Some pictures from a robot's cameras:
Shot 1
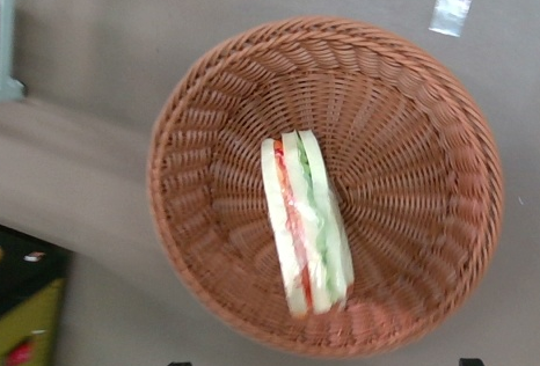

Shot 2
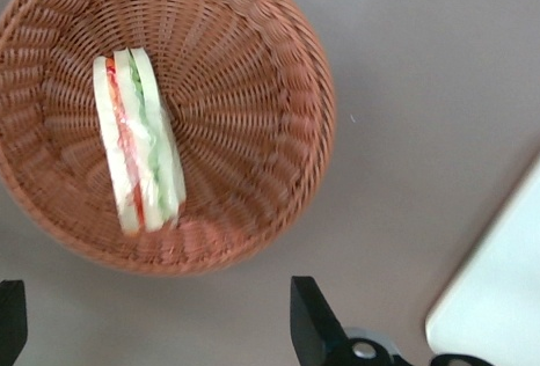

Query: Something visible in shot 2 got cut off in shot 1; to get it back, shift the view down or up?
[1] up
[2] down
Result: [2]
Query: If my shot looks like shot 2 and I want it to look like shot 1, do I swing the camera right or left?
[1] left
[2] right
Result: [1]
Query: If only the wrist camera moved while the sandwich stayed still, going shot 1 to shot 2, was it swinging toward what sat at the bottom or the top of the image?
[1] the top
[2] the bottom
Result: [2]
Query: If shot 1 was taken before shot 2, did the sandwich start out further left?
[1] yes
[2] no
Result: [2]
